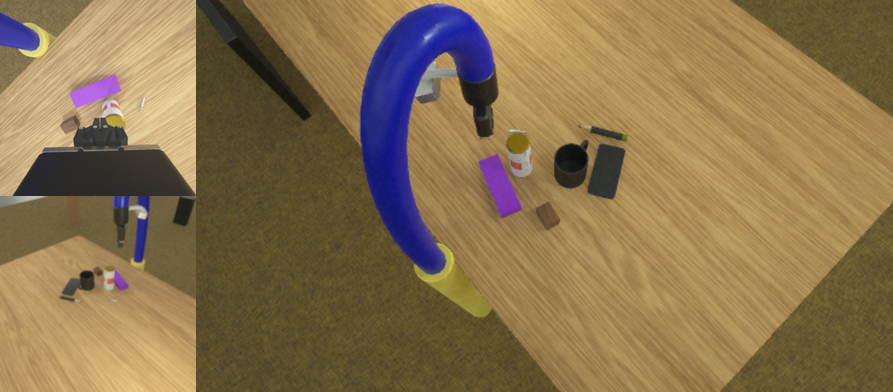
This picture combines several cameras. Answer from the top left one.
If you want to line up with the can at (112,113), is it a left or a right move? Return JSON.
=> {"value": "right"}
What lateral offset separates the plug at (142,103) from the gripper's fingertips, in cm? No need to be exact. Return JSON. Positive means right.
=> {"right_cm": 14}
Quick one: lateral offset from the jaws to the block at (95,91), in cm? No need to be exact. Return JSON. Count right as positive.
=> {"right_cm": -1}
